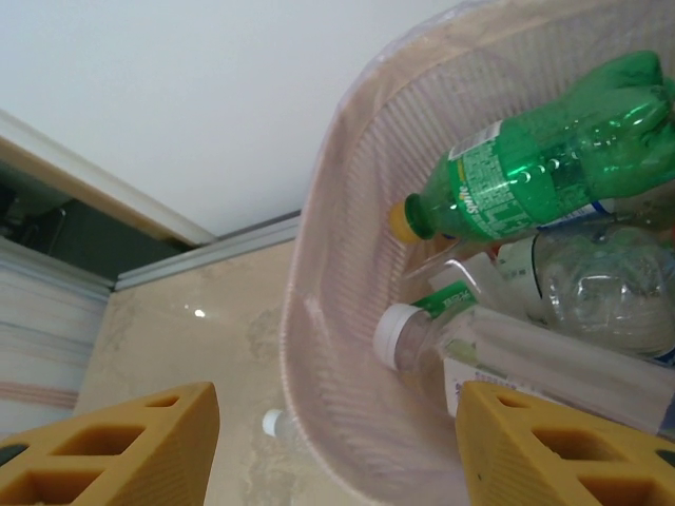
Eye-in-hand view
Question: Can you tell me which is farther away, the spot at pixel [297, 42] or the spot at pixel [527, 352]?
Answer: the spot at pixel [297, 42]

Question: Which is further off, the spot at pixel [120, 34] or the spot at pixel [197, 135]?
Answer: the spot at pixel [197, 135]

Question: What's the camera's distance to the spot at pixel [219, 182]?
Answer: 73.1 centimetres

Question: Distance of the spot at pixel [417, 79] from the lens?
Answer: 25.3 centimetres

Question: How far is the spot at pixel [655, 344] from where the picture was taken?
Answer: 18.7 centimetres

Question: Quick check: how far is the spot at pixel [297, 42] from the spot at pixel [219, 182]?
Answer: 32.4 centimetres

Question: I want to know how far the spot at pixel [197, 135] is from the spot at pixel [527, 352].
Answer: 56.9 centimetres

